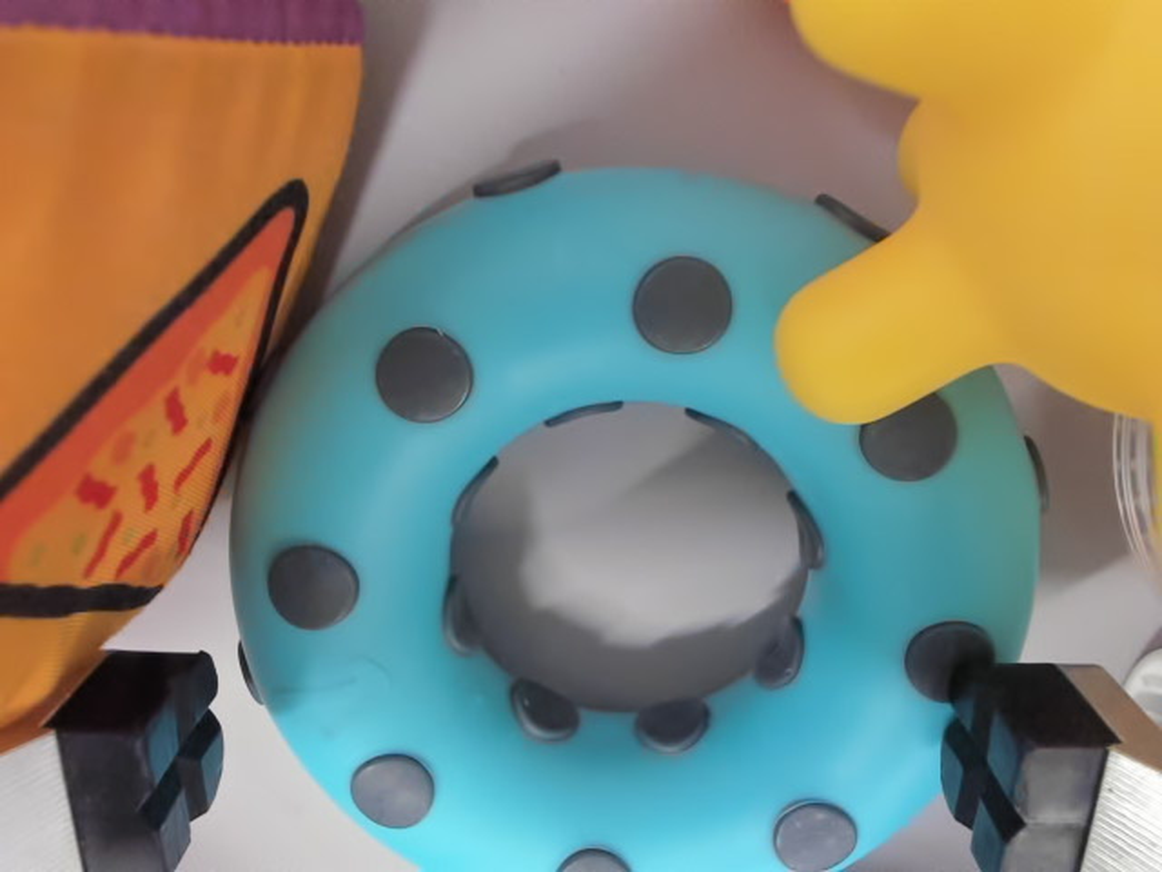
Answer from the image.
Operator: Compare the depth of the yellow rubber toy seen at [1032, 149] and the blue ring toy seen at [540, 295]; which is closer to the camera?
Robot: The yellow rubber toy.
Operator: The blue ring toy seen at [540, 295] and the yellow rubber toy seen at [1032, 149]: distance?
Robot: Around 4.6cm.
